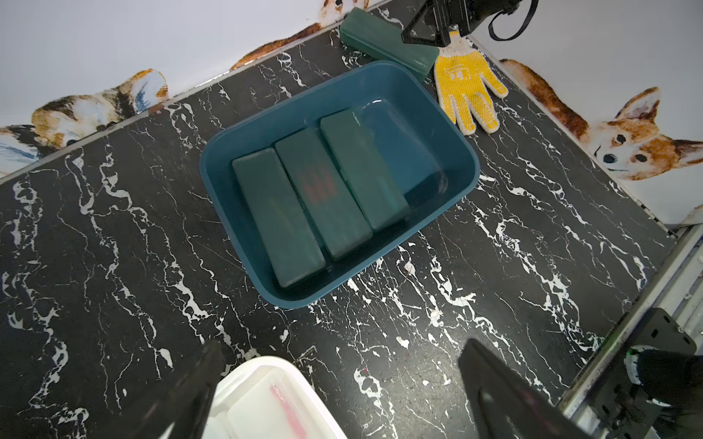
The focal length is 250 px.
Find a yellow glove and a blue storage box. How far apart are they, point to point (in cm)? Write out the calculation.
Yellow glove: pixel (462, 70), depth ≈ 49.7 cm
Blue storage box: pixel (428, 154), depth ≈ 42.2 cm
Gap in the image plane ≈ 20.0 cm
Depth gap = 49.7 − 42.2 = 7.5 cm
Straight-line distance = √(gap in the image plane² + depth gap²) = √(20.0² + 7.5²) = 21.4 cm
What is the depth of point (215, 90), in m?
0.442
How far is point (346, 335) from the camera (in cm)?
34.0
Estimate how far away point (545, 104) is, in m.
0.556
